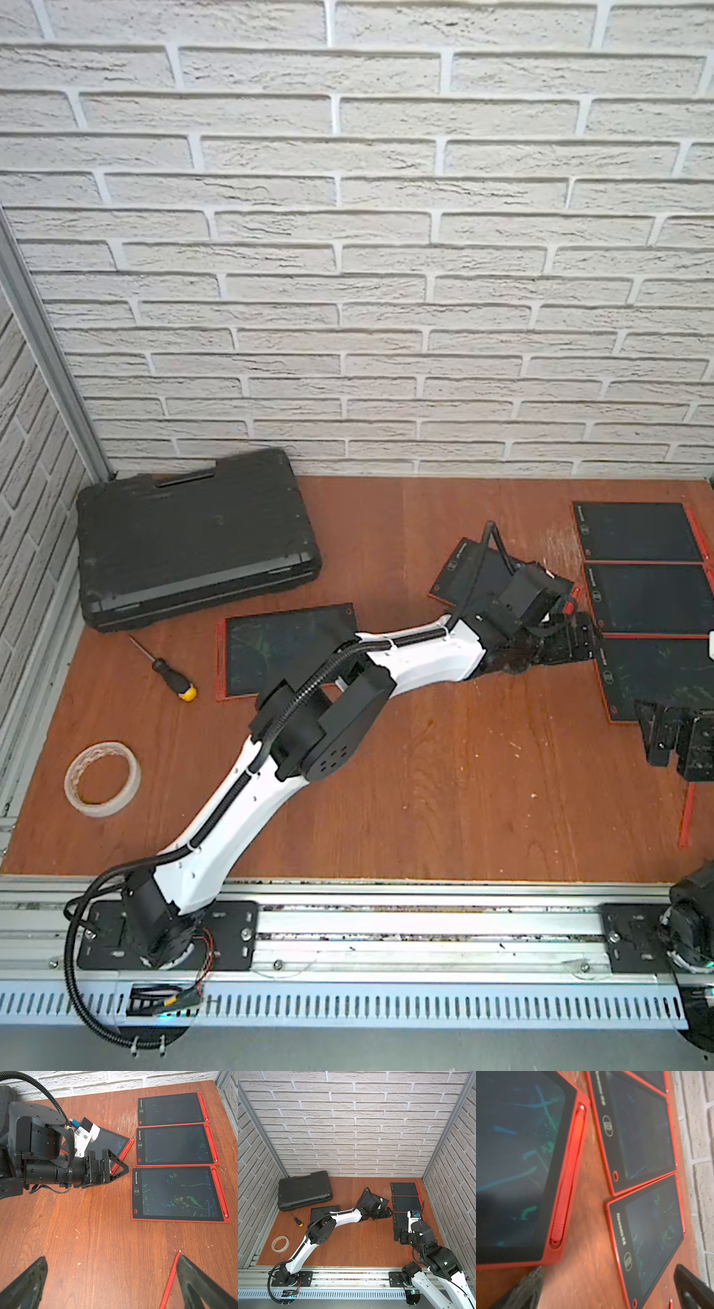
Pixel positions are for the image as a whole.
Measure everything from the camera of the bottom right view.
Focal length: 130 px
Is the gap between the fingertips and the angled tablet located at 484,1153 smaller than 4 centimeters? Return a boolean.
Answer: False
